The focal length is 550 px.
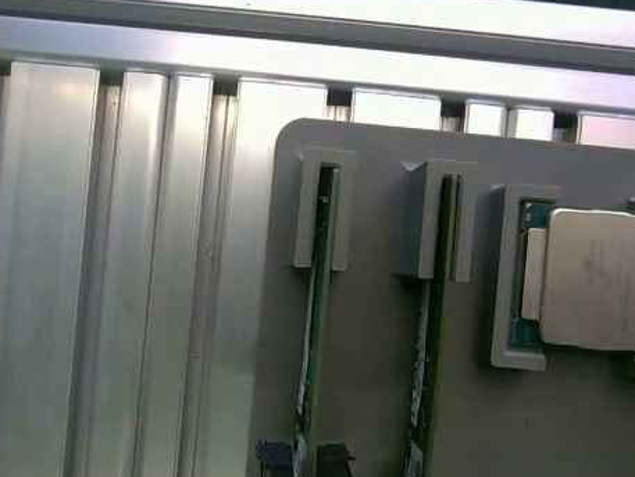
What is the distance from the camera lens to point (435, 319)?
0.164 metres

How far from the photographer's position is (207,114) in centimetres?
19.0

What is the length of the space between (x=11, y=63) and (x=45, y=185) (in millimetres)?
46

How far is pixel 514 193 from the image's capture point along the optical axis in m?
0.177

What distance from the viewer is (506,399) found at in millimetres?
184

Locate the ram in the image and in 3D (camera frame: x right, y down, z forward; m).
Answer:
(314,319), at (-0.001, 0.024, 0.163)

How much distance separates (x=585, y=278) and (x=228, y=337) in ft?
0.380

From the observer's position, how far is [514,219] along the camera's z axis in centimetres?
17.7

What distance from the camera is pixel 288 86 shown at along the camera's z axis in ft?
0.630

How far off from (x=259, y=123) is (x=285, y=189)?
26 millimetres

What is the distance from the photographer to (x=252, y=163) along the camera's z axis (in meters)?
0.189

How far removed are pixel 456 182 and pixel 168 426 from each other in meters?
0.124

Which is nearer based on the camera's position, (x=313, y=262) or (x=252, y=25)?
(x=313, y=262)

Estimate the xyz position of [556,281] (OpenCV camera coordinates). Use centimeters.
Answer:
(7.4, 1.3, 17.4)

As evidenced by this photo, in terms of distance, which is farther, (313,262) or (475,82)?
(475,82)

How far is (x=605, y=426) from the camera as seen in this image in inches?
7.36

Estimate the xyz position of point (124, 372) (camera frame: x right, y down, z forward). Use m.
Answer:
(-0.067, 0.046, 0.184)
